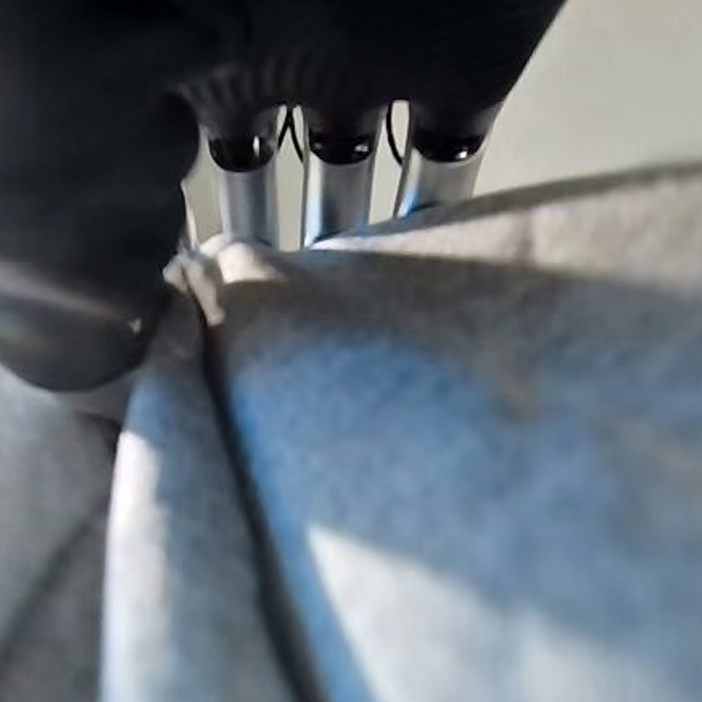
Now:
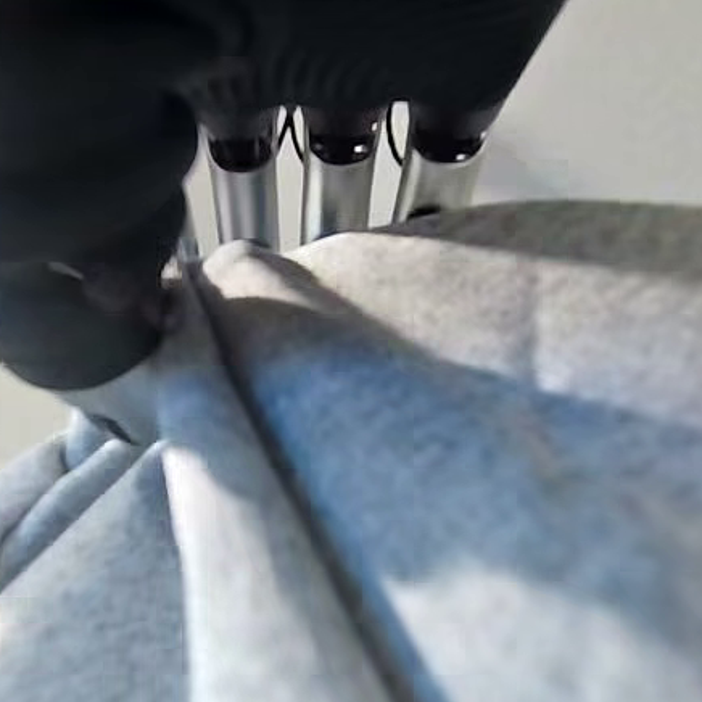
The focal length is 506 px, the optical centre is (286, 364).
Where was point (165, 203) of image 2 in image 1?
on the gripper
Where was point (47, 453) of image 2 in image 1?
on the gripper
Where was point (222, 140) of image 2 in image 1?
on the gripper
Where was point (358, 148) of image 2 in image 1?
on the gripper
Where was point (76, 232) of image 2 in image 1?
on the gripper
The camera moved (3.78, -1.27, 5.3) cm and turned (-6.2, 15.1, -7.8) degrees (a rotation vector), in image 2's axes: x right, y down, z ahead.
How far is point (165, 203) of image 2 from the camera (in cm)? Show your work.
In image 1: it moves with the camera, so can't triangulate
Estimated depth ≈ 6.6 cm
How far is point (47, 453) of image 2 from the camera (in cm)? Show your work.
In image 1: it moves with the camera, so can't triangulate
Estimated depth ≈ 10.6 cm
